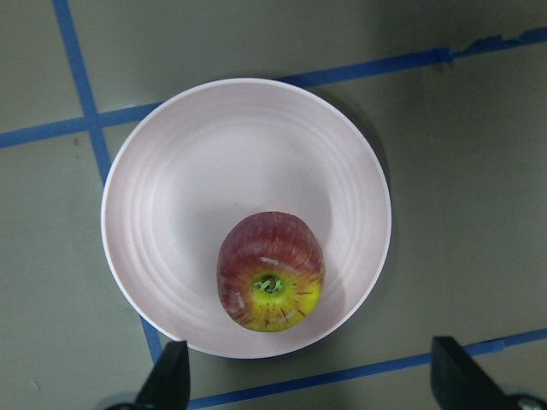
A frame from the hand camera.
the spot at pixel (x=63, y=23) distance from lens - 264 mm.
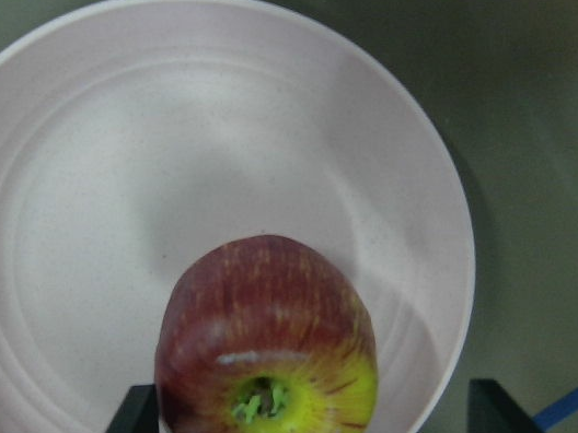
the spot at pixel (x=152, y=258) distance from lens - 195 mm.
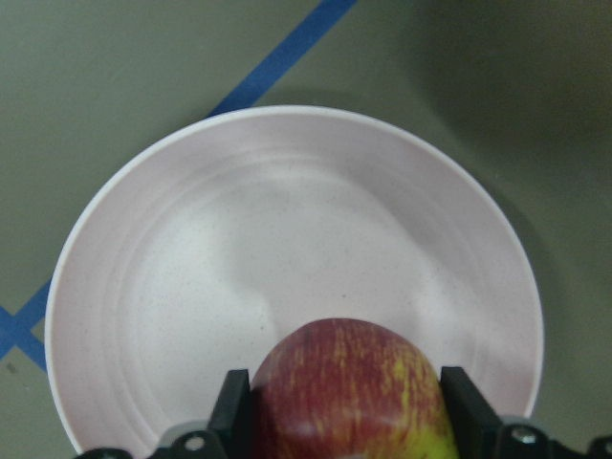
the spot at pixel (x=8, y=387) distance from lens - 208 mm.
